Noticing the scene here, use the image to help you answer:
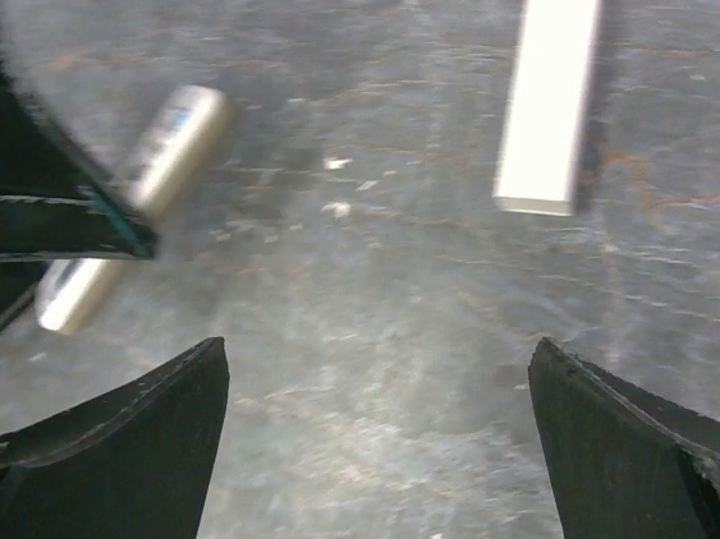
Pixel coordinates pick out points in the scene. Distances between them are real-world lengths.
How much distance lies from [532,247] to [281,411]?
145 mm

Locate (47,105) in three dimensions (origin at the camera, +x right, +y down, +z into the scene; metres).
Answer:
(-0.211, -0.111, 0.385)

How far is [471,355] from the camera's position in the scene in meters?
0.24

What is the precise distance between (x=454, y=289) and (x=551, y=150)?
7.3 cm

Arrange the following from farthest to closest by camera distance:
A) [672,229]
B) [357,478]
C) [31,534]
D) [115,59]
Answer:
[115,59], [357,478], [672,229], [31,534]

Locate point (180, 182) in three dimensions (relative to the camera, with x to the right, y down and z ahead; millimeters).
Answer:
(-80, -39, 252)

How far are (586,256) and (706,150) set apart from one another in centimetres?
6.3

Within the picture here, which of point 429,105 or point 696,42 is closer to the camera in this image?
point 696,42

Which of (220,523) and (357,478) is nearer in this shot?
(357,478)

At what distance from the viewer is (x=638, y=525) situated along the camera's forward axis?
0.272ft

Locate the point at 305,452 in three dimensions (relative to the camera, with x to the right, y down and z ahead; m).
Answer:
(-0.026, 0.089, 0.267)

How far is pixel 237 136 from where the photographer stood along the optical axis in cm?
31.5

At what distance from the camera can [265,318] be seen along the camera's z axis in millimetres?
288

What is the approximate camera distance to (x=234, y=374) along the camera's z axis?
290 mm

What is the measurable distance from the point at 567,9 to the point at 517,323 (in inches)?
5.20

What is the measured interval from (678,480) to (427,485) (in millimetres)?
182

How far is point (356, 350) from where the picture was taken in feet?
0.87

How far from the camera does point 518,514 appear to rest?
0.22 m

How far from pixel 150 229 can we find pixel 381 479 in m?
0.15

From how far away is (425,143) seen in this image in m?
0.27

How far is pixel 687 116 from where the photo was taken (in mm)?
223

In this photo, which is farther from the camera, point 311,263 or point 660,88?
point 311,263

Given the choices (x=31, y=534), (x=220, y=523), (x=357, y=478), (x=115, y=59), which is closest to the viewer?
(x=31, y=534)
